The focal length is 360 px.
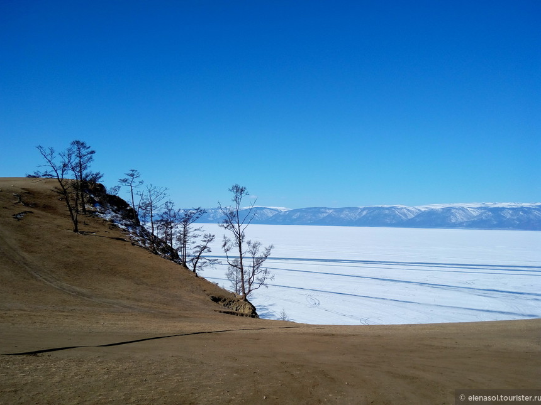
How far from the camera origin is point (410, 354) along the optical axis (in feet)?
32.6

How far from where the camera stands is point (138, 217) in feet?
144

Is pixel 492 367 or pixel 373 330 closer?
pixel 492 367

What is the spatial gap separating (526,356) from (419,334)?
3774 millimetres

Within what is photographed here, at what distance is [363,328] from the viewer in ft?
52.6

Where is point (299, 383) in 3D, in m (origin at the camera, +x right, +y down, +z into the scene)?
(0.60, 3.74, 7.41)

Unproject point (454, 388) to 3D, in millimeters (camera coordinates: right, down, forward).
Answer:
(3735, 3796, 7281)

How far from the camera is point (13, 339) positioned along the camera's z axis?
970 centimetres

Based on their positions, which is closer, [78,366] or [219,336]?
[78,366]

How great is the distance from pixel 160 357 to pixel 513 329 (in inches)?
496

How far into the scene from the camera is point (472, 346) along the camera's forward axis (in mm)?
10769

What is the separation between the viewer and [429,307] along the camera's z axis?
1406 inches

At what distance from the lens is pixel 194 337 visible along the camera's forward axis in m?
11.8

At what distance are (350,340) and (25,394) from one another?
9.24 m

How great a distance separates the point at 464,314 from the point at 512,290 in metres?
15.5

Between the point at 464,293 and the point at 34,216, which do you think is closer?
the point at 34,216

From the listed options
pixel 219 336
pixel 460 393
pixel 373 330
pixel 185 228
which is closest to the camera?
pixel 460 393

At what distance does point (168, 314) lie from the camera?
17.1m

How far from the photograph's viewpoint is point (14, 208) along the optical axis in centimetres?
3000

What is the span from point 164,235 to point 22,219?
18.6m

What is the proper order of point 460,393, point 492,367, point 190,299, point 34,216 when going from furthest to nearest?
1. point 34,216
2. point 190,299
3. point 492,367
4. point 460,393

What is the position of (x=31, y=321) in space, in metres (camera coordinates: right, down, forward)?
(-8.13, 4.06, 12.20)

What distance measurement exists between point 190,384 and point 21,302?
1255 centimetres
